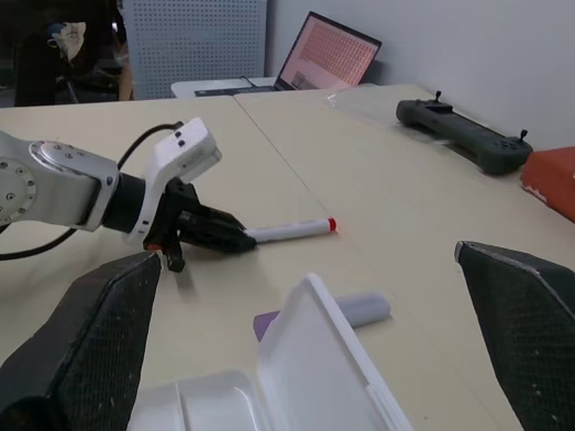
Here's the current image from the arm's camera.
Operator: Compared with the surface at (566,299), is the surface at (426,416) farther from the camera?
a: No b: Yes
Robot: b: Yes
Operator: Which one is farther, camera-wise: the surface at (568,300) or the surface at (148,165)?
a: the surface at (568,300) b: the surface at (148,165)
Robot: b: the surface at (148,165)
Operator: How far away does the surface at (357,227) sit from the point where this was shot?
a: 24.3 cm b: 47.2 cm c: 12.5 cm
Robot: b: 47.2 cm
